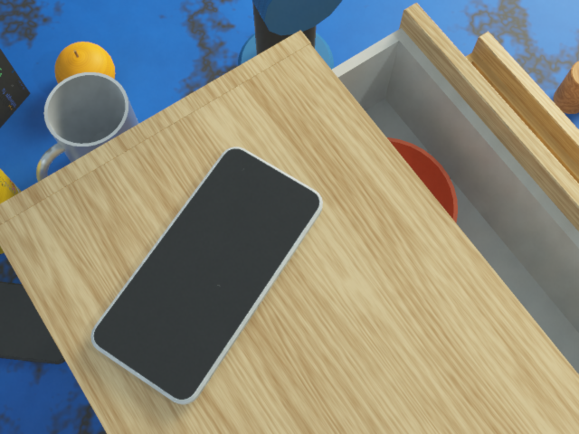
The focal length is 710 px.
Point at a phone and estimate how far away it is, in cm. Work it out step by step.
Position in the image: (207, 275)
Edges: (136, 375), (275, 167)
Span in the image = √((275 - 136)² + (375 - 167)²) = 250 px
True span ≈ 15.0 cm
Distance from the camera = focal length · true span / span in the image = 710 · 15.0 / 250 = 42.6 cm
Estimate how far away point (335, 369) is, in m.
0.41
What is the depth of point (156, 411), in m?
0.40
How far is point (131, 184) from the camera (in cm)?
45.2
